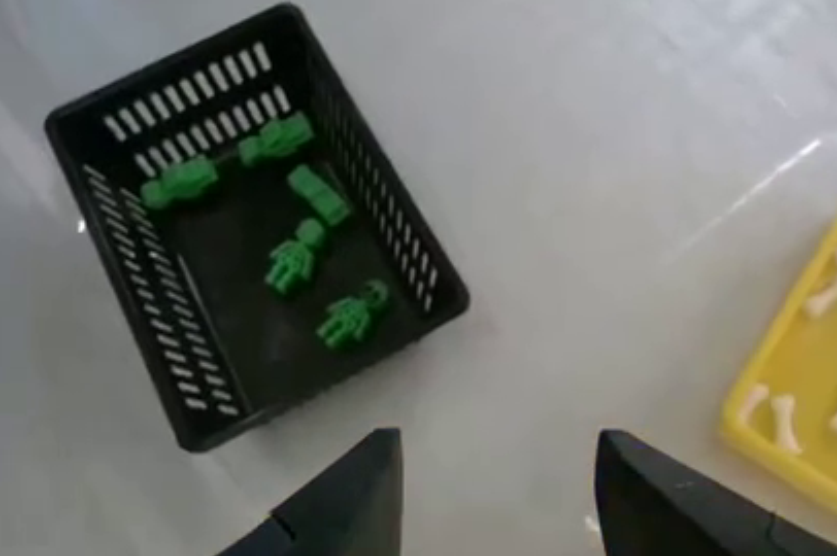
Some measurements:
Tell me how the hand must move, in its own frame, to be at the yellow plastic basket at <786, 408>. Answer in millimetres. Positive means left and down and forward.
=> -124, 60, 148
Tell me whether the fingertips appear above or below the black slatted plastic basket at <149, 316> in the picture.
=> Below.
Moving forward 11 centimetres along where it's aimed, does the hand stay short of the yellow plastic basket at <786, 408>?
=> Yes.
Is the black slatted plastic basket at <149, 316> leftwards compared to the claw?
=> Yes.
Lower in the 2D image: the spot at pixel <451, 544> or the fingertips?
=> The spot at pixel <451, 544>.
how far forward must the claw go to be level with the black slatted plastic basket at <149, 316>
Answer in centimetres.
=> 13.9
